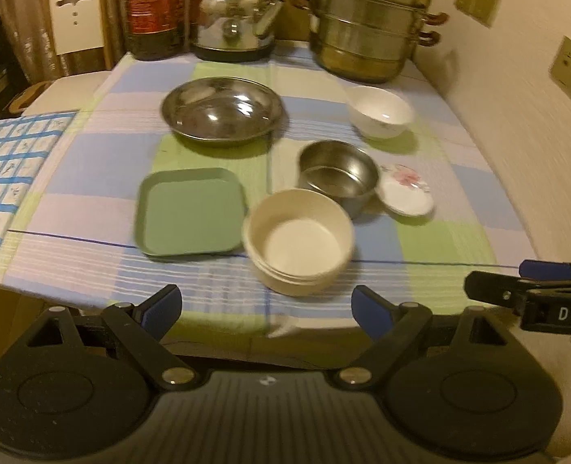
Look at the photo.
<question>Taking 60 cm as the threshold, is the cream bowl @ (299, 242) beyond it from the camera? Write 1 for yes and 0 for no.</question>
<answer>0</answer>
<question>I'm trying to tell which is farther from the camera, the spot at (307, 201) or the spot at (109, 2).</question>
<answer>the spot at (109, 2)</answer>
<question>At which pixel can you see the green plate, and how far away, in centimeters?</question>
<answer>(192, 212), 37.5 cm</answer>
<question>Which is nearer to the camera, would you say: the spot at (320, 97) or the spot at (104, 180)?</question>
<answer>the spot at (104, 180)</answer>
